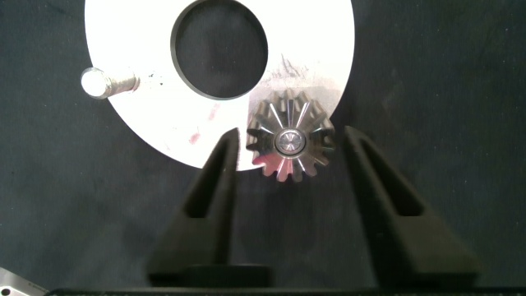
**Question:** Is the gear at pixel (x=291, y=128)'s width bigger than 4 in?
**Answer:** No.

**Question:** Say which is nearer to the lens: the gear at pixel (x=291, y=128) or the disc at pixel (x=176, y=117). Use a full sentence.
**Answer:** Of the gear at pixel (x=291, y=128) and the disc at pixel (x=176, y=117), the camera is closer to the gear.

